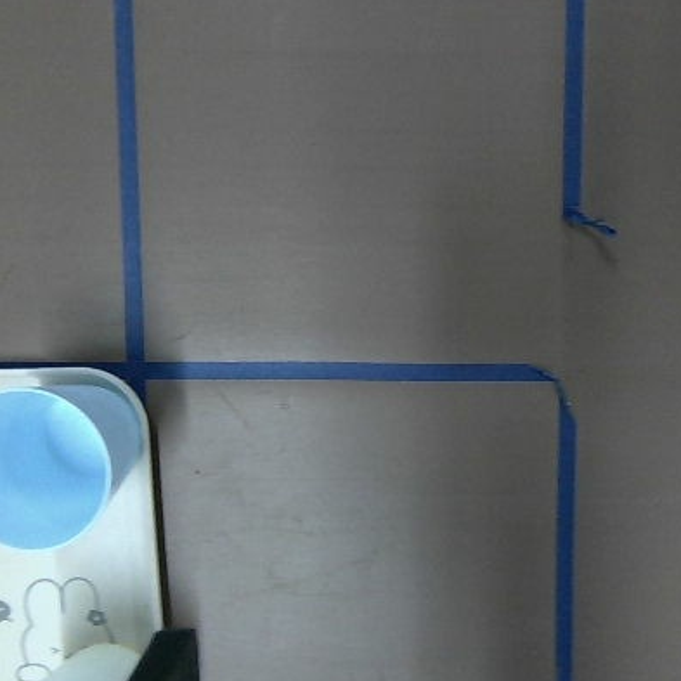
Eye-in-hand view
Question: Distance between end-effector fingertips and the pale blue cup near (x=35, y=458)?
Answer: 0.344 m away.

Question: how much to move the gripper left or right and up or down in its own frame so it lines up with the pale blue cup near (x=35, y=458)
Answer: It's 0.207 m to the left and 0.029 m down.

